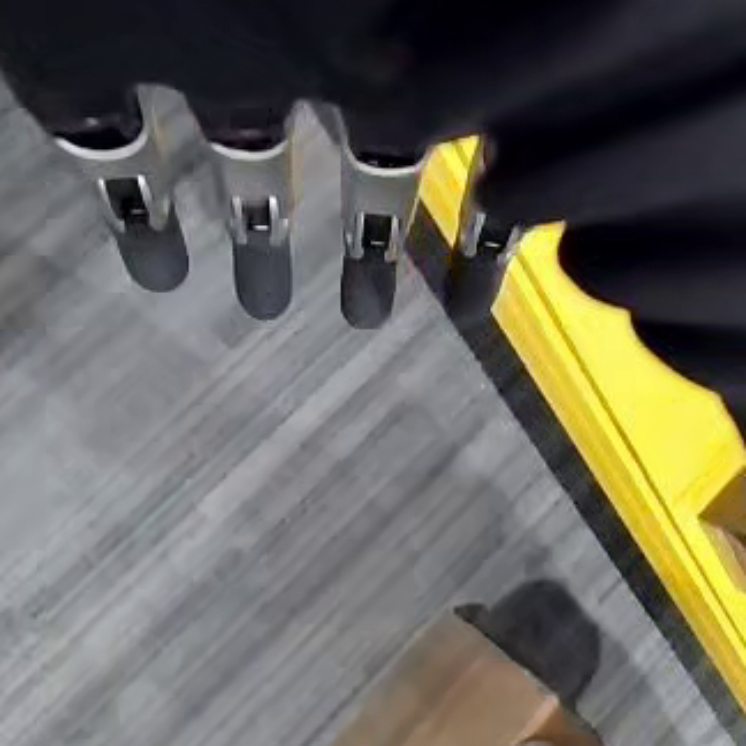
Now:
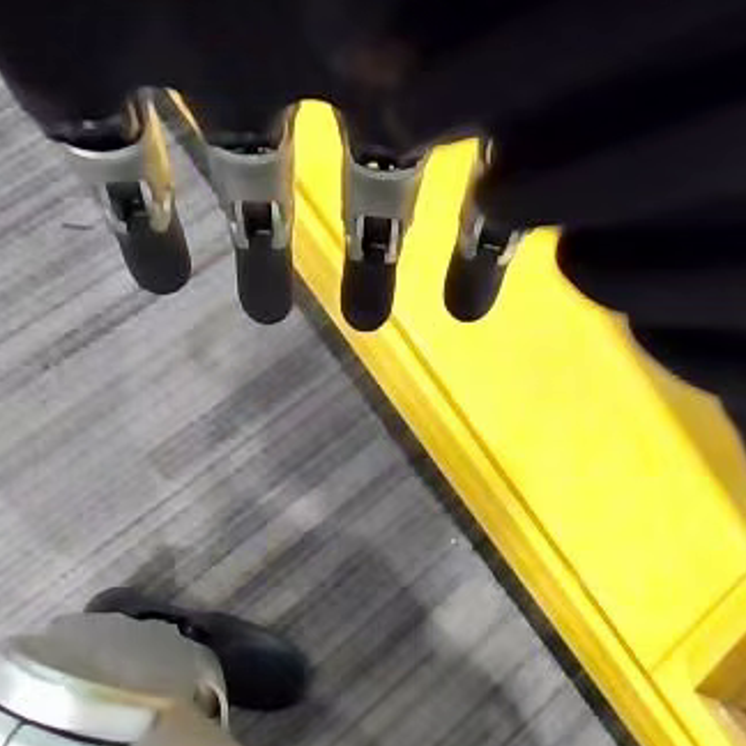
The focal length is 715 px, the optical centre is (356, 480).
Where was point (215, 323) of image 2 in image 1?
hidden
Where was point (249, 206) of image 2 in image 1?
on the gripper
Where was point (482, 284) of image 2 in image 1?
on the gripper
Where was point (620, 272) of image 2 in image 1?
on the gripper
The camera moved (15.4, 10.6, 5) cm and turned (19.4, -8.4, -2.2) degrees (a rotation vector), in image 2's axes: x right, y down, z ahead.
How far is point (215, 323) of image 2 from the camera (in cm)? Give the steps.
Match in image 1: hidden, so can't triangulate
Depth by eye ≈ 66.5 cm
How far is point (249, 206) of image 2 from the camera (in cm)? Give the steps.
Match in image 1: it moves with the camera, so can't triangulate
Depth by eye ≈ 14.7 cm
